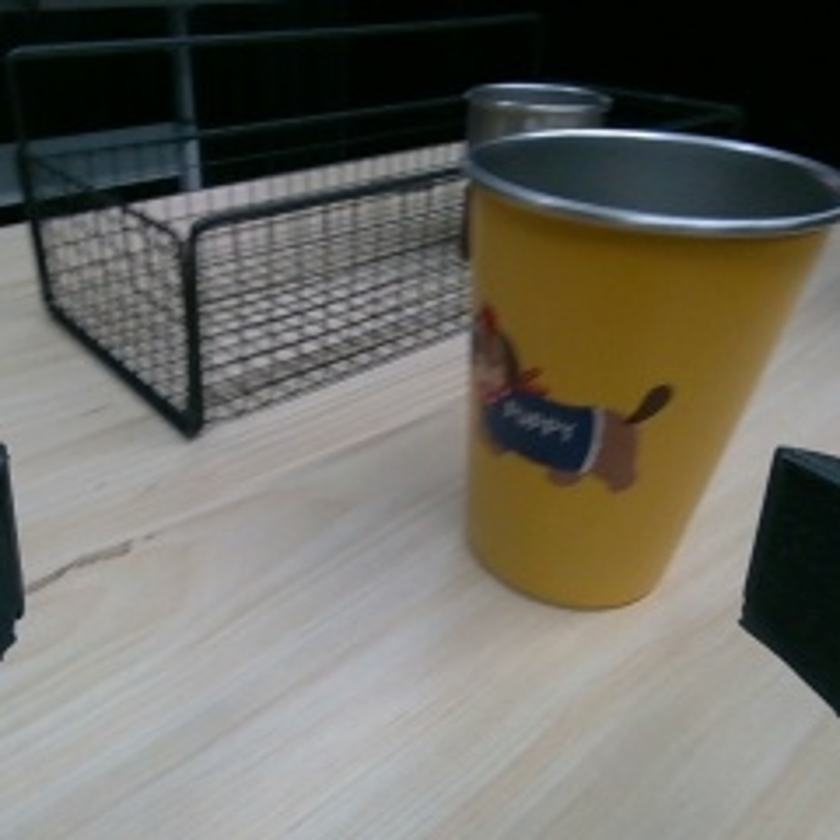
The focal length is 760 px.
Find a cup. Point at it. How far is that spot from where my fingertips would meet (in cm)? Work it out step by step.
Where the fingertips would meet: pixel (379, 470), depth ≈ 11.4 cm
Cup: pixel (652, 232), depth ≈ 14.3 cm
Forward = object depth - fingertip depth = 14.3 - 11.4 = 2.9 cm
Right of the fingertips ≈ 5.4 cm
Down from the fingertips ≈ -4.3 cm
Total distance = √(forward² + right² + down²) = √(2.9² + 5.4² + (-4.3)²) = 7.5 cm
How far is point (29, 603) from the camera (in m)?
0.21
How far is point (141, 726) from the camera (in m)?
0.18
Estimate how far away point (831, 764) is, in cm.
17.1
